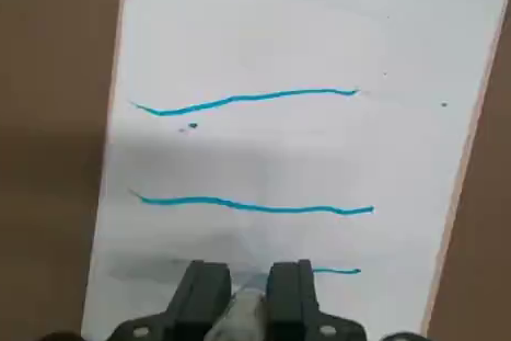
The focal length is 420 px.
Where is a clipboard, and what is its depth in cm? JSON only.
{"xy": [253, 12], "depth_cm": 22.9}
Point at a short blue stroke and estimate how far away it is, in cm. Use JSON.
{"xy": [337, 270], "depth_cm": 27.0}
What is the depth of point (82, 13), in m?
0.215
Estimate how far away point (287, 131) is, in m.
0.246
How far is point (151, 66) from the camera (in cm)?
22.5
